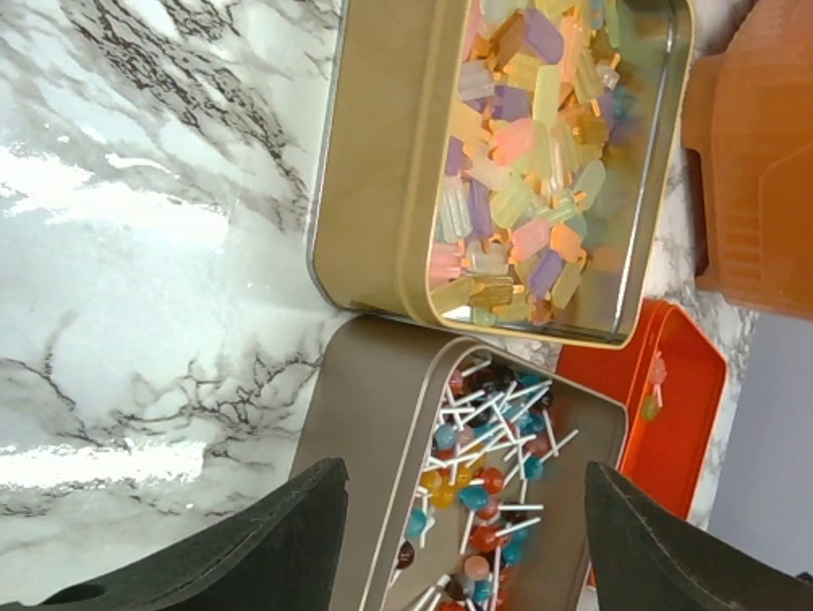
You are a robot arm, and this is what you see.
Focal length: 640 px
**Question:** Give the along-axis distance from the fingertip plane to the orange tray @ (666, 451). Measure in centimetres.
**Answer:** 23.1cm.

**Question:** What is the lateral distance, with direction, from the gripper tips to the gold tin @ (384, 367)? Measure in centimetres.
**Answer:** Left 3.3cm.

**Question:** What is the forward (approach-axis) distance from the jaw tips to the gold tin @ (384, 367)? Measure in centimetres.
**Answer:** 7.5cm.

